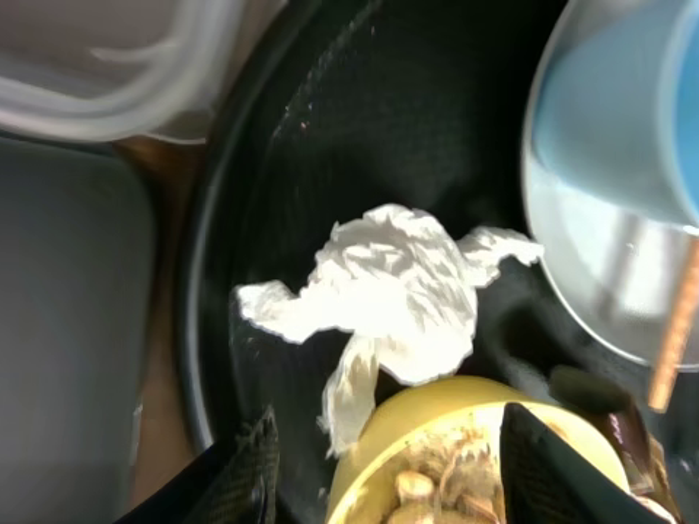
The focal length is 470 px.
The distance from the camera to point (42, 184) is 164 millimeters.
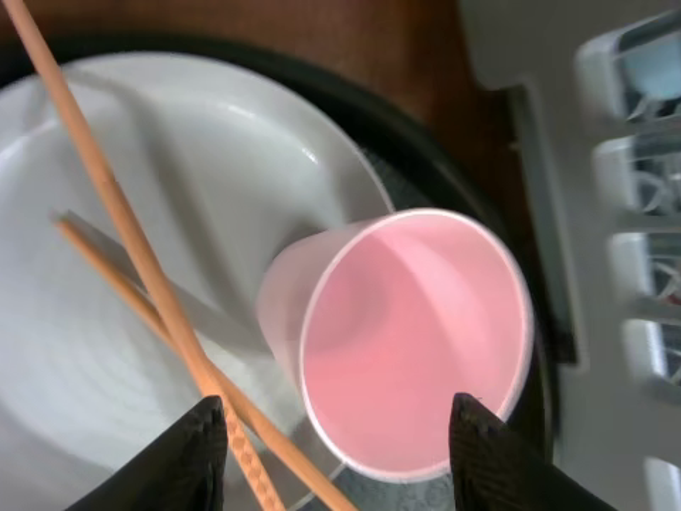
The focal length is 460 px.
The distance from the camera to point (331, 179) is 202 millimeters.
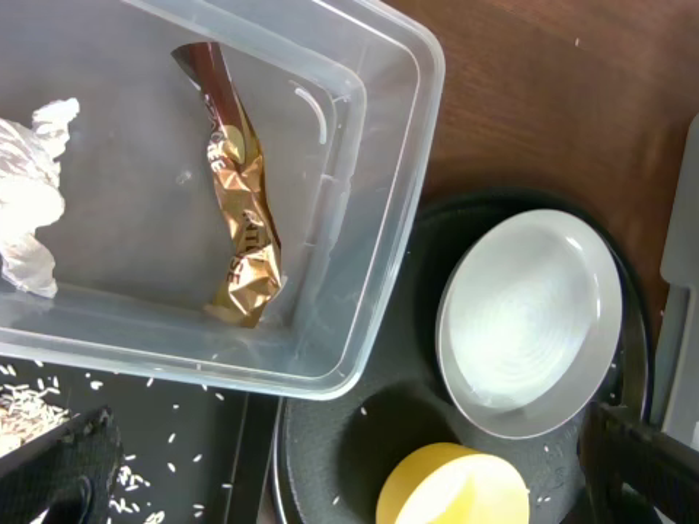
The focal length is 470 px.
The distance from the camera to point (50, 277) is 244 millimeters.
